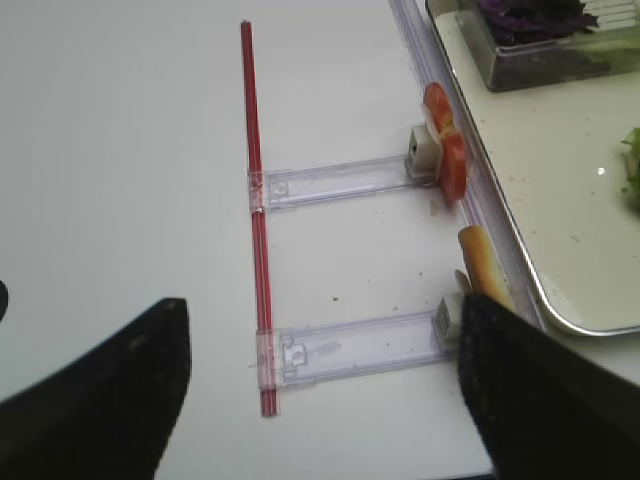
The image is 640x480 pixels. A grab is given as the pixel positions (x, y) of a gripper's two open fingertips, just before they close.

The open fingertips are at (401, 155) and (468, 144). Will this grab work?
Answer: Yes

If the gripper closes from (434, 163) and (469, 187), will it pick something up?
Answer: No

